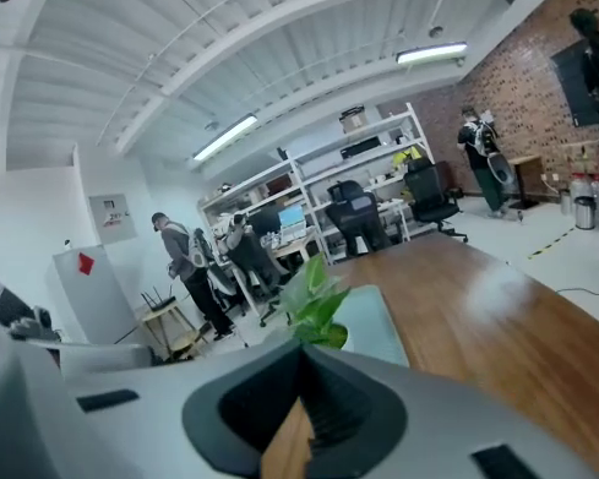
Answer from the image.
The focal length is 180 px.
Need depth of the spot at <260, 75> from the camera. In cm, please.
192.8 centimeters.
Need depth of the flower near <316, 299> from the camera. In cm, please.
26.2 centimeters.
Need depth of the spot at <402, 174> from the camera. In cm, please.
239.6 centimeters.
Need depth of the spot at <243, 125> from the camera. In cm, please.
224.5 centimeters.
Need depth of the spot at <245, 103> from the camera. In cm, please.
240.6 centimeters.
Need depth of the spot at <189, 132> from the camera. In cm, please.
246.6 centimeters.
